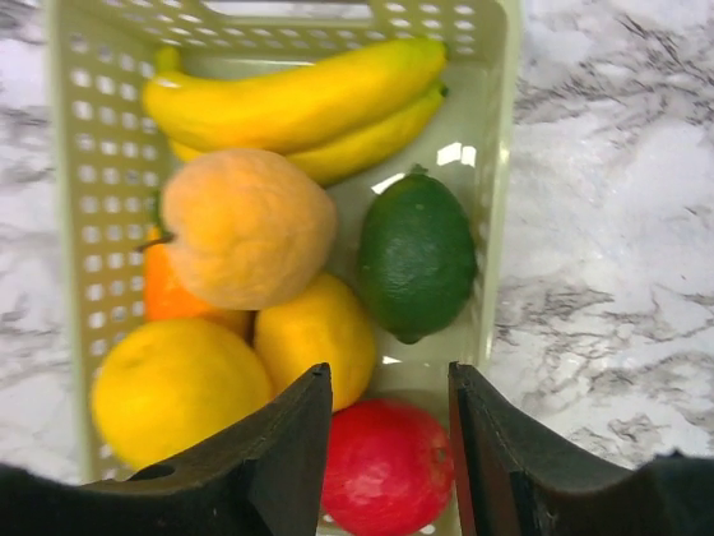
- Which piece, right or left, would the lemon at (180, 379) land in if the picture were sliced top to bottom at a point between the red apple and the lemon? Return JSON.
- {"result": "left"}
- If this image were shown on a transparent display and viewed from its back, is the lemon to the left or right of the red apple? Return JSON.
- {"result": "right"}
